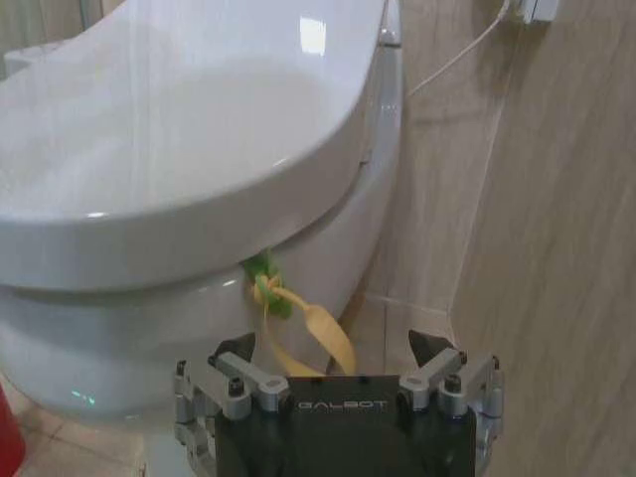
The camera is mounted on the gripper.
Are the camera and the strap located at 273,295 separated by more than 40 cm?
No.
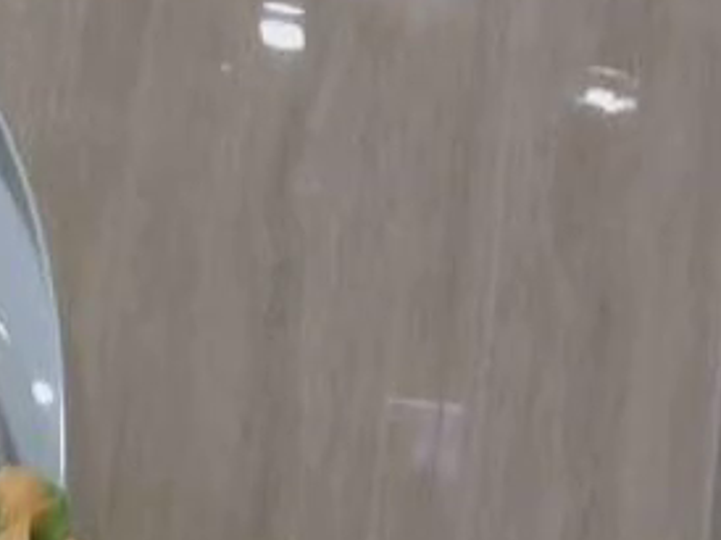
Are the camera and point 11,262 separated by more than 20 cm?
Yes.
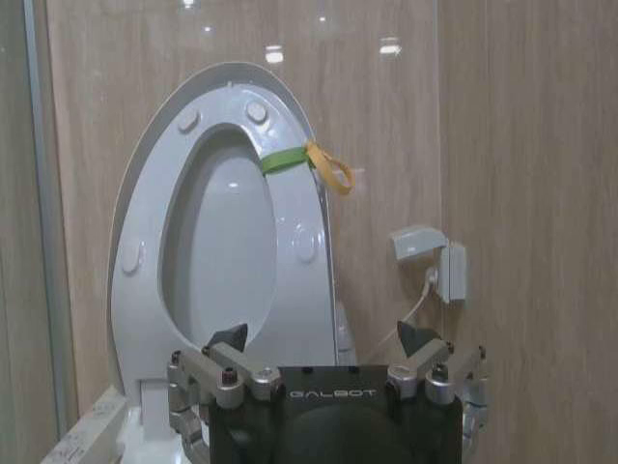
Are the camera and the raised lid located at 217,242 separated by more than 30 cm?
Yes.
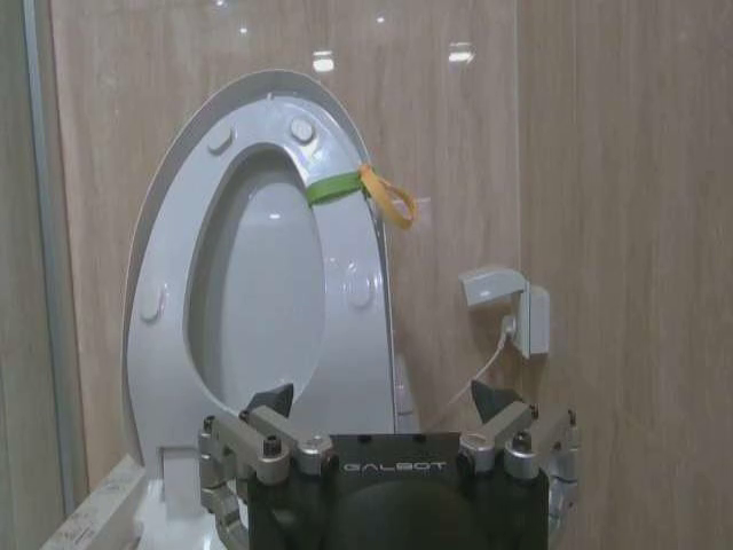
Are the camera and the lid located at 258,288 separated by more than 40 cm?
Yes.
